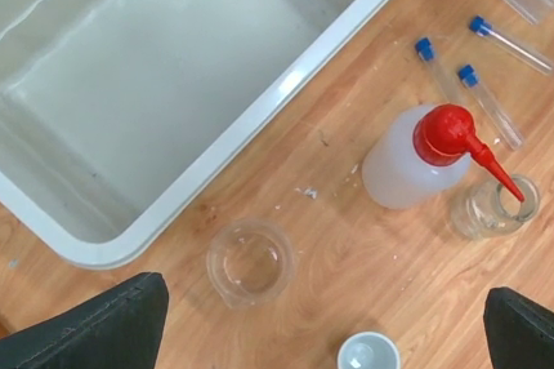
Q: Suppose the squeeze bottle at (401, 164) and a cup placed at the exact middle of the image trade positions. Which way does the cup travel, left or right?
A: right
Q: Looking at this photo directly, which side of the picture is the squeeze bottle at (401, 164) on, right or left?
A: right
